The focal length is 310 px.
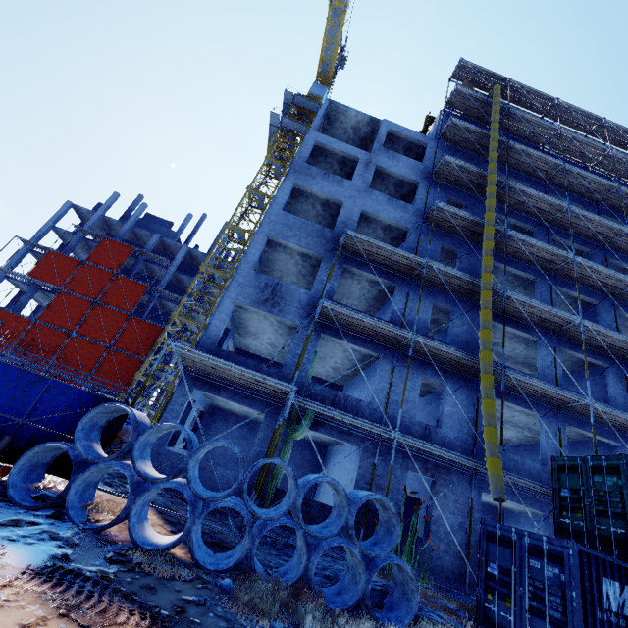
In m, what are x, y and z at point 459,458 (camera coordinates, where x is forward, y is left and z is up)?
(11.07, -5.14, -5.10)

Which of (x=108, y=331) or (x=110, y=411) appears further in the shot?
(x=108, y=331)

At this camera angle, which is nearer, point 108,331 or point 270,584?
point 270,584

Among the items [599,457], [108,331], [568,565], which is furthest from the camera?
[108,331]

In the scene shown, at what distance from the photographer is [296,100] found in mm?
36844

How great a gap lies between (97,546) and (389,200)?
1854 cm

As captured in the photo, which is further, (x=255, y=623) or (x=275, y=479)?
(x=275, y=479)

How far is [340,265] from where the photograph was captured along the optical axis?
51.4 feet

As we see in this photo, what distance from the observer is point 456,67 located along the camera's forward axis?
24250 mm

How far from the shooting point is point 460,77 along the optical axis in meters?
24.7

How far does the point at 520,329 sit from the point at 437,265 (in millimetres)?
5959

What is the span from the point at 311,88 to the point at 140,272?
33147mm

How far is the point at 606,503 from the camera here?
8711 mm

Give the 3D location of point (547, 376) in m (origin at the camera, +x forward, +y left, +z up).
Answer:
(15.34, -11.38, -3.04)

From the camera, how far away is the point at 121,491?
9055mm

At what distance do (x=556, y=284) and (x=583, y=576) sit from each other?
1585cm

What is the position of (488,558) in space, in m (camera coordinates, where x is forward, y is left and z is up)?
(8.40, -4.66, -6.55)

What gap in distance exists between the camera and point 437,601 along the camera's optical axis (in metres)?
8.89

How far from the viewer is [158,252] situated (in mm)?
45125

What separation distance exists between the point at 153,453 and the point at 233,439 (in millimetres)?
8366

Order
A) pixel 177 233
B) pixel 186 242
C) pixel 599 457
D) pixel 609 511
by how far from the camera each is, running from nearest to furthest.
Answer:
pixel 609 511 → pixel 599 457 → pixel 177 233 → pixel 186 242

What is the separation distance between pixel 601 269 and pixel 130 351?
38753mm

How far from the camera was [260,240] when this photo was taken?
50.3 ft
